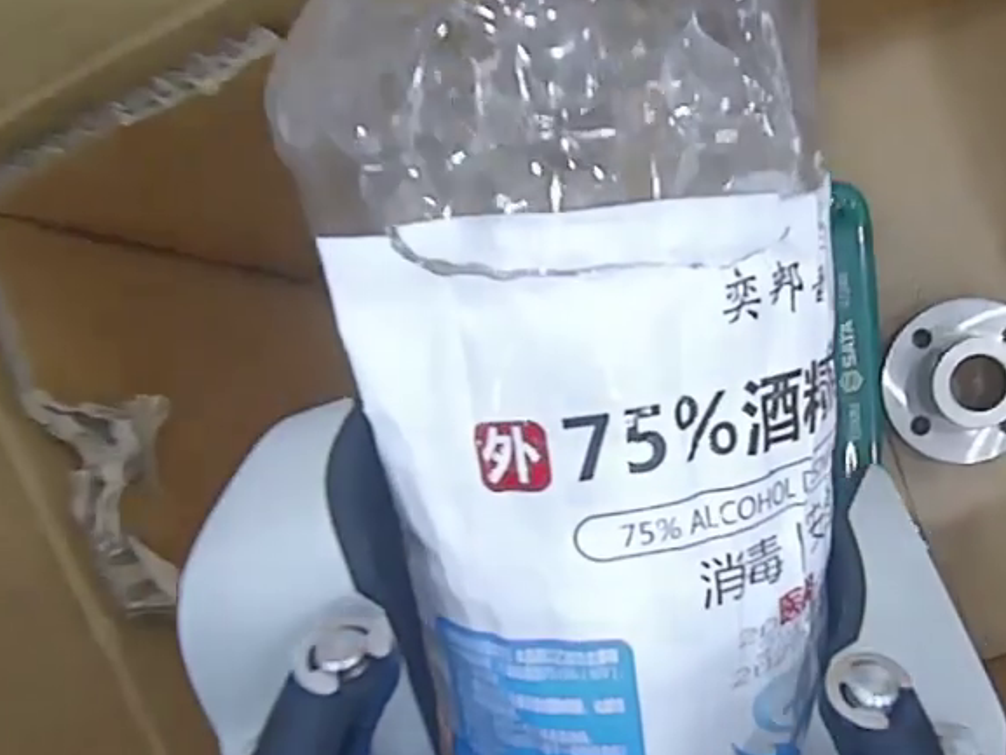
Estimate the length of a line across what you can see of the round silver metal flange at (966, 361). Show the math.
Real span ≈ 5.6 cm
Opposite edges: (966, 299), (966, 462)
Apparent span = 462 − 299 = 163 px
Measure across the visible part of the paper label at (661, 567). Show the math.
Real span ≈ 5.2 cm
Opposite edges: (418, 588), (825, 554)
Apparent span = √((825 − 418)² + (588 − 554)²) = 408 px
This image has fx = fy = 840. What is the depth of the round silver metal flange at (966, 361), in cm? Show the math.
Distance = focal length × real span ÷ apparent span = 840 × 5.6 ÷ 163 = 28.9 cm
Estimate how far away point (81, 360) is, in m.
0.19
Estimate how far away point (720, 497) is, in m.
0.10
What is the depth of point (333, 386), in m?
0.30
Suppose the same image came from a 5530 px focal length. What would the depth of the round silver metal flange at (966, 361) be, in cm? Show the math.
Distance = focal length × real span ÷ apparent span = 5530 × 5.6 ÷ 163 = 190.0 cm
